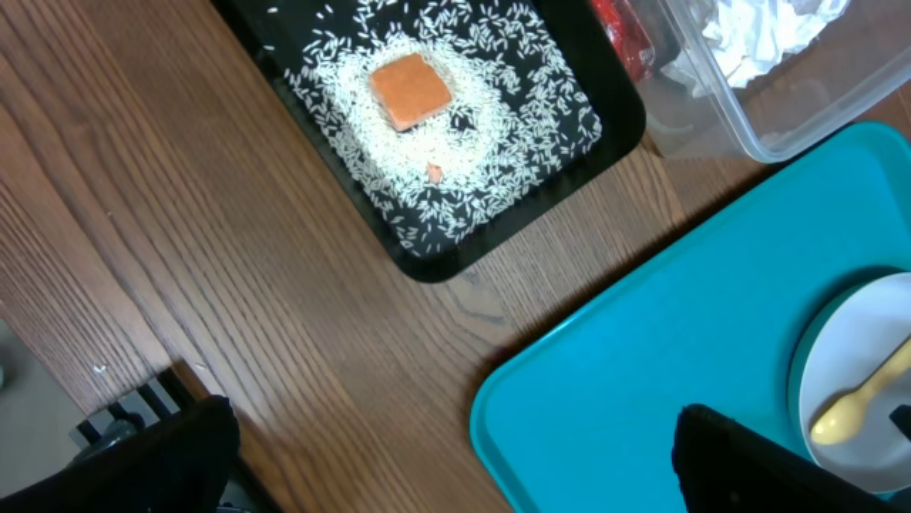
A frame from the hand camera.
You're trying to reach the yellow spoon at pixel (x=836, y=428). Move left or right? right
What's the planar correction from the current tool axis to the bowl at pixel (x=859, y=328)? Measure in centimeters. 33.6 cm to the right and 14.9 cm down
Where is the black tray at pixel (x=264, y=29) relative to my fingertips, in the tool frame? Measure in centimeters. 12.0 cm to the left, 7.4 cm up and 24.7 cm forward
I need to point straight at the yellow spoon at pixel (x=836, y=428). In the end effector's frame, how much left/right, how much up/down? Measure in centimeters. 31.7 cm to the right and 22.4 cm down
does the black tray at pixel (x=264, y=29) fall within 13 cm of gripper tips nope
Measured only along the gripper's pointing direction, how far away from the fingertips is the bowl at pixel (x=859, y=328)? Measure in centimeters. ~24.8 cm
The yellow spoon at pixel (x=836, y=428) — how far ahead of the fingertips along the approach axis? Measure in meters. ~0.212 m
